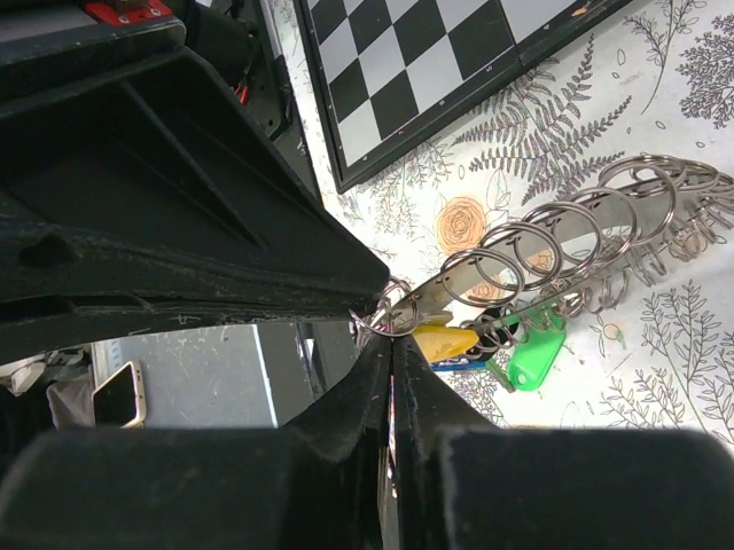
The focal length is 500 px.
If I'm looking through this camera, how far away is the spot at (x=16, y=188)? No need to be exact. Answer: Maybe 10 centimeters.
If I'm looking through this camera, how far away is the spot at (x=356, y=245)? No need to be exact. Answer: Maybe 14 centimeters.
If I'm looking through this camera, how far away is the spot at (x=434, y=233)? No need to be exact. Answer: Maybe 33 centimeters.
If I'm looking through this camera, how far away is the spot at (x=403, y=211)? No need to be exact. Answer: Maybe 35 centimeters.
